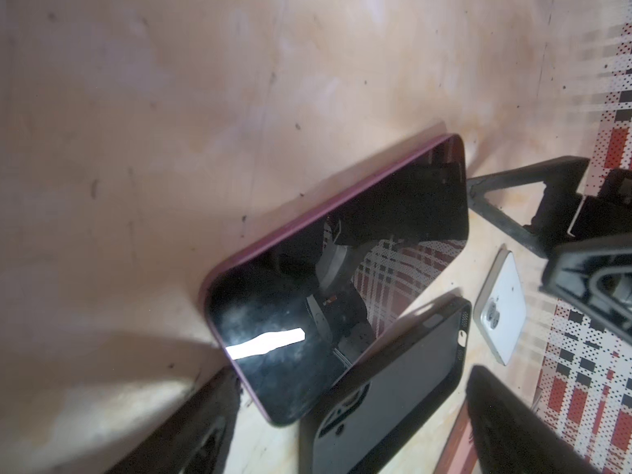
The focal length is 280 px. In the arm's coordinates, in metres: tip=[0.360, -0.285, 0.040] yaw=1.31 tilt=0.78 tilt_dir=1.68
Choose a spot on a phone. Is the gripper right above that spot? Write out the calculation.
Phone: pixel (336, 281)
Going straight down, the gripper lands at: (311, 353)
Offset right in the picture ~ 0.013 m
Offset up in the picture ~ 0.025 m
Picture right, in the arm's axes = (cos(yaw), sin(yaw)) = (cos(1.31), sin(1.31)) = (0.258, 0.966)
Picture up, in the arm's axes = (-sin(yaw), cos(yaw)) = (-0.966, 0.258)
Move = offset right * picture right + offset up * picture up = 0.013 * (0.258, 0.966) + 0.025 * (-0.966, 0.258) = (-0.021, 0.019) m
Target = tip + move = (0.360, -0.285) + (-0.021, 0.019) = (0.339, -0.266) m
Length of the move = sqrt((-0.021)**2 + 0.019**2) = 0.028 m
Lined up (within 0.02 m)? 0.028 >= 0.02, so no
